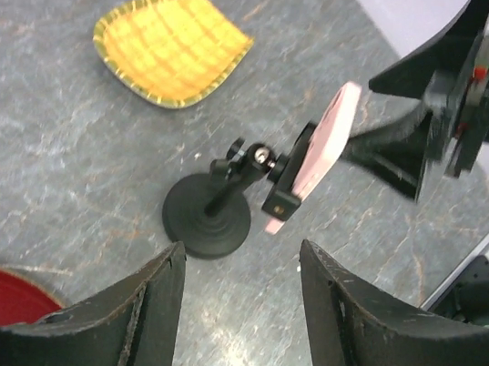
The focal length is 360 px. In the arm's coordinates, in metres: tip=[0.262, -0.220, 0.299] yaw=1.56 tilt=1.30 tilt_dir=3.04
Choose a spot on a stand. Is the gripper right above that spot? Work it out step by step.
Stand: pixel (207, 223)
Going straight down, the gripper lands at: (162, 317)
Gap right in the picture ≈ 0.041 m
Gap up in the picture ≈ 0.109 m
Picture right, in the arm's axes = (cos(yaw), sin(yaw)) = (cos(1.56), sin(1.56)) = (0.011, 1.000)
Picture up, in the arm's axes = (-sin(yaw), cos(yaw)) = (-1.000, 0.011)
Move = gap right × picture right + gap up × picture up = 0.041 × (0.011, 1.000) + 0.109 × (-1.000, 0.011) = (-0.109, 0.042) m
Target = tip + move = (0.262, -0.220) + (-0.109, 0.042) = (0.153, -0.178) m
Distance to move = √((-0.109)² + 0.042²) = 0.117 m
Lined up (within 0.02 m)? 0.117 ≥ 0.02, so no
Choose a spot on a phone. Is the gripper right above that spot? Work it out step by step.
Phone: pixel (326, 143)
Going straight down, the gripper lands at: (162, 317)
Gap right in the picture ≈ 0.069 m
Gap up in the picture ≈ 0.089 m
Picture right, in the arm's axes = (cos(yaw), sin(yaw)) = (cos(1.56), sin(1.56)) = (0.011, 1.000)
Picture up, in the arm's axes = (-sin(yaw), cos(yaw)) = (-1.000, 0.011)
Move = gap right × picture right + gap up × picture up = 0.069 × (0.011, 1.000) + 0.089 × (-1.000, 0.011) = (-0.088, 0.070) m
Target = tip + move = (0.262, -0.220) + (-0.088, 0.070) = (0.174, -0.150) m
Distance to move = √((-0.088)² + 0.070²) = 0.112 m
Lined up (within 0.02 m)? 0.112 ≥ 0.02, so no
